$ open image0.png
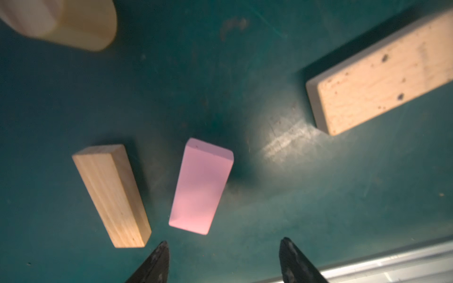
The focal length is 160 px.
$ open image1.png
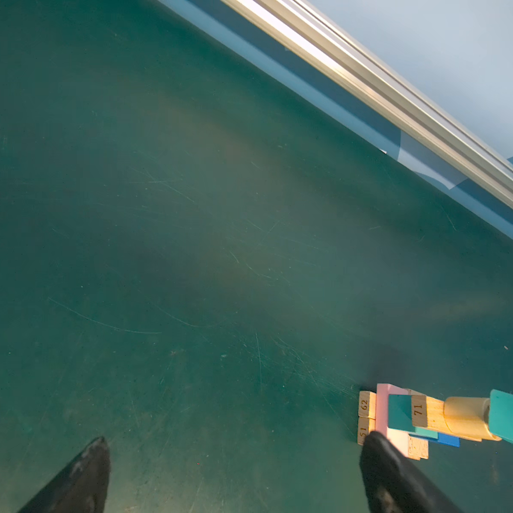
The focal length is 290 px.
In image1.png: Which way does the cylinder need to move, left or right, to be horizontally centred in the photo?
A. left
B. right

A. left

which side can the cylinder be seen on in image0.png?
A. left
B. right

A. left

